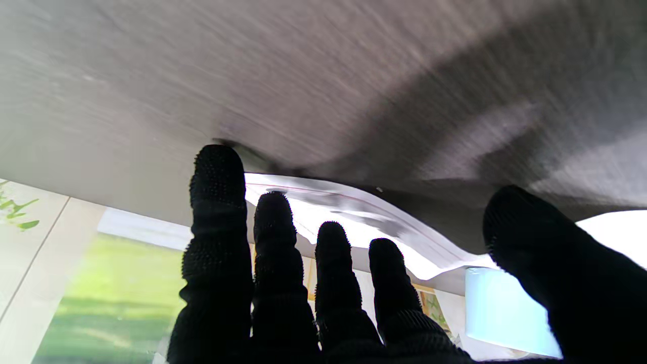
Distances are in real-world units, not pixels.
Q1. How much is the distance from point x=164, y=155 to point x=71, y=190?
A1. 10.6 inches.

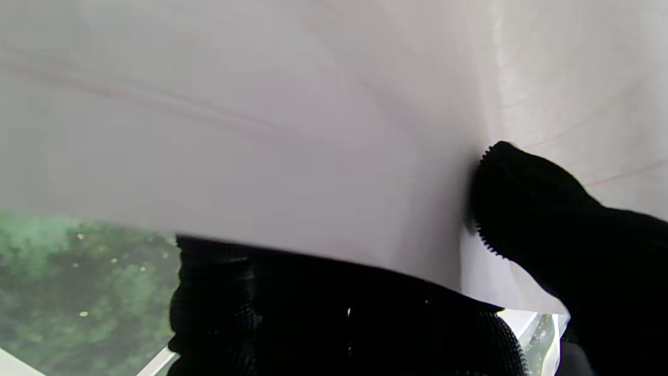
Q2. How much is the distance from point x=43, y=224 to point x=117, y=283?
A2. 3.3 inches.

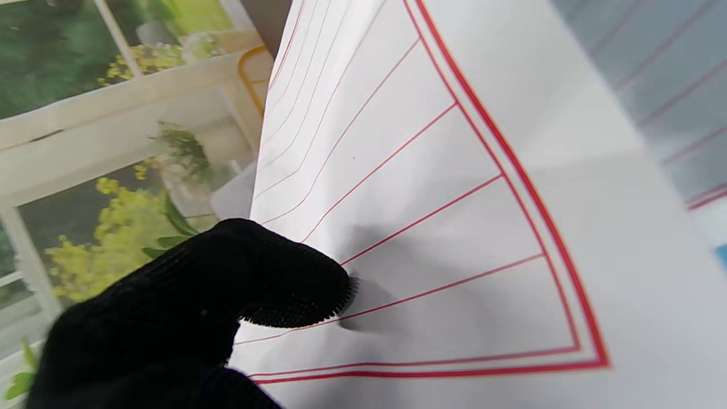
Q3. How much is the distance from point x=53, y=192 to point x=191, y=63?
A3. 10.8 inches.

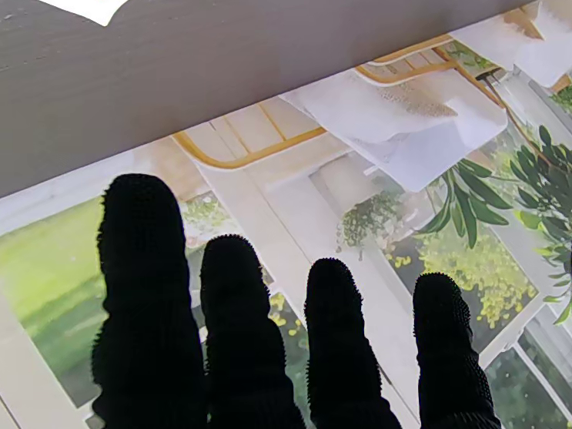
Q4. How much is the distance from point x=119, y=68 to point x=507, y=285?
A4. 20.2 inches.

